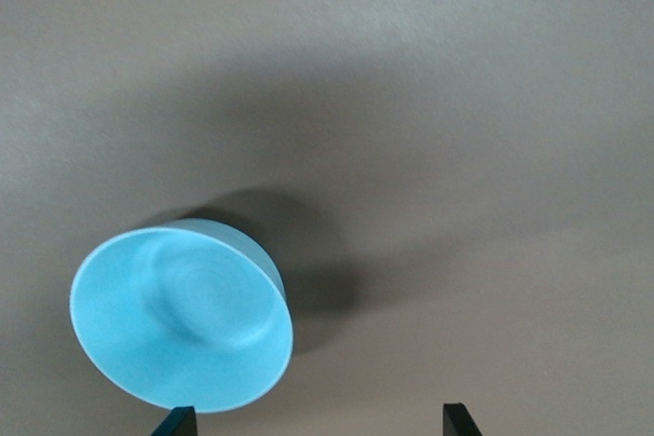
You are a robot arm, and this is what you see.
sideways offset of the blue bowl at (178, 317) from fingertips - 10.2 cm left.
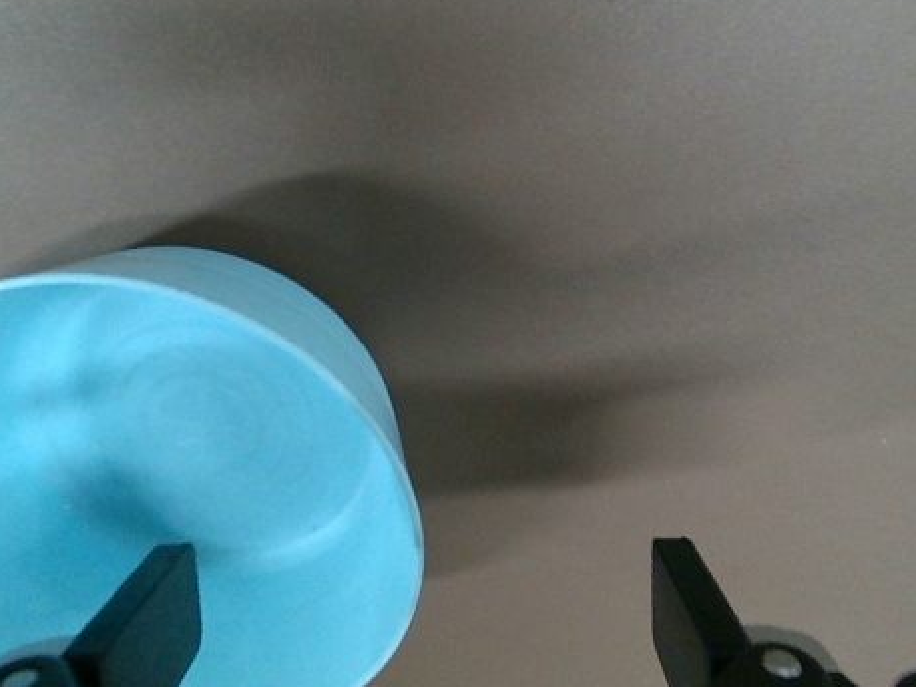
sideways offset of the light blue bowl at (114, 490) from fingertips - 8.7 cm left.
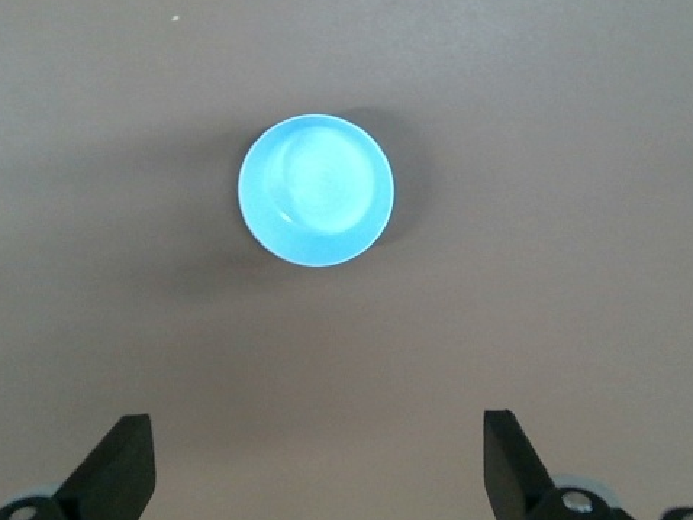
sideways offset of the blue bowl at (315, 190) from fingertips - 2.1 cm left.
